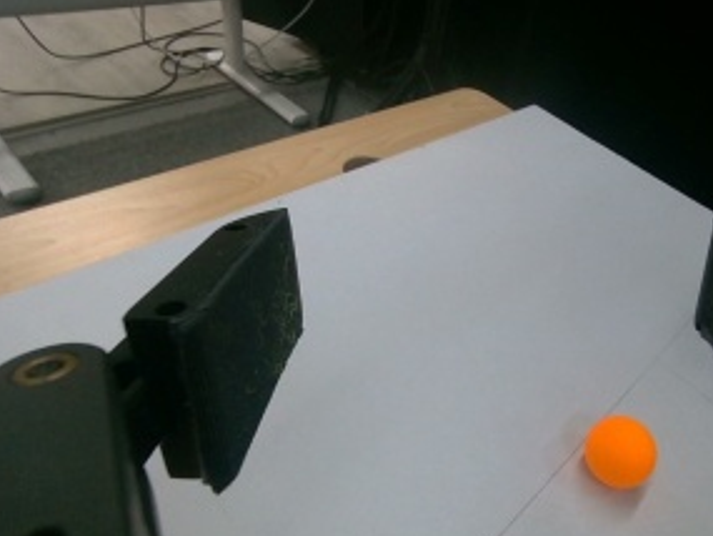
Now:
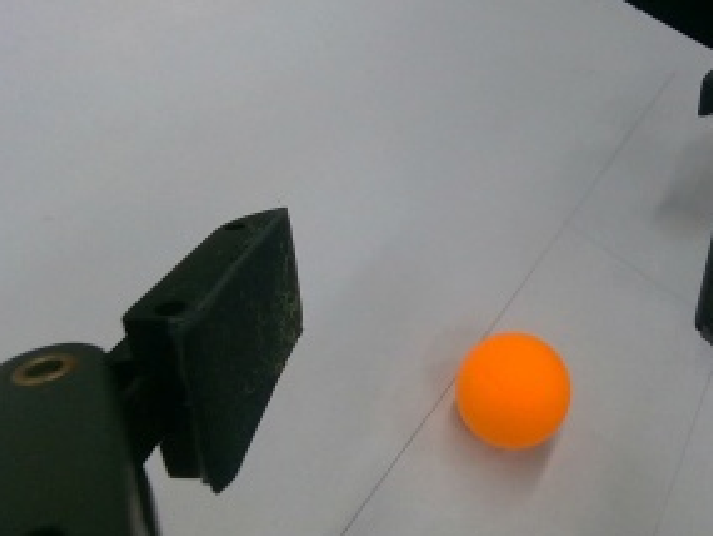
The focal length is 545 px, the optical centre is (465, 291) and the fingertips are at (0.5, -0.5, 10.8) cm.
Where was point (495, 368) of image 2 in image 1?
[613, 432]
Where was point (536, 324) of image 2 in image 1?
[636, 414]
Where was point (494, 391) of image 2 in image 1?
[609, 449]
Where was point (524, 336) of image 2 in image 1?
[629, 418]
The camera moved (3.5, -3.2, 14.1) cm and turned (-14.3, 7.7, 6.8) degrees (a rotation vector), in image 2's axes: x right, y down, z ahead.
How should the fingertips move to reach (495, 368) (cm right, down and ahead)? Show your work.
Same point in image 1: (613, 432)
Lens distortion: small
With the camera's turn undone = (613, 432) rotated by (14.3, -7.7, -6.8) degrees = (540, 278)
Disparity in y = 278 - 368 = -90 px
Pixels from centre = 278 - 291 = -13 px
Depth = (focal length · move down - pixels from centre · move ahead) / disparity = (545 · (-3.2) - (-13) · 14.1) / (-90) = (-1744 - (-183.3)) / (-90) = -1560.7 / (-90) = 17.3 cm
Right of the camera = (x - centre x) · depth / focal length = (495 - 465) · 17.3 / 545 = 1.0 cm
Down from the camera = (y - centre y) · depth / focal length = (368 - 291) · 17.3 / 545 = 2.4 cm
Offset = (right, down, depth) - fingertips = (1.0, 2.4, 17.3) - (0.5, -0.5, 10.8) = (0.5, 2.9, 6.5) cm
Would the fingertips close on that exact spot? no
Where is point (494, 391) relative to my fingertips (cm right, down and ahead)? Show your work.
Same point in image 1: (609, 449)
Lens distortion: small
With the camera's turn undone = (609, 449) rotated by (14.3, -7.7, -6.8) degrees = (538, 294)
Disparity in y = 294 - 391 = -97 px
Pixels from centre = 294 - 291 = 3 px
Depth = (focal length · move down - pixels from centre · move ahead) / disparity = (545 · (-3.2) - 3 · 14.1) / (-97) = (-1744 - 42.3) / (-97) = -1786.3 / (-97) = 18.4 cm
Right of the camera = (x - centre x) · depth / focal length = (494 - 465) · 18.4 / 545 = 1.0 cm
Down from the camera = (y - centre y) · depth / focal length = (391 - 291) · 18.4 / 545 = 3.4 cm
Offset = (right, down, depth) - fingertips = (1.0, 3.4, 18.4) - (0.5, -0.5, 10.8) = (0.5, 3.9, 7.6) cm
Would the fingertips close on that exact spot? no
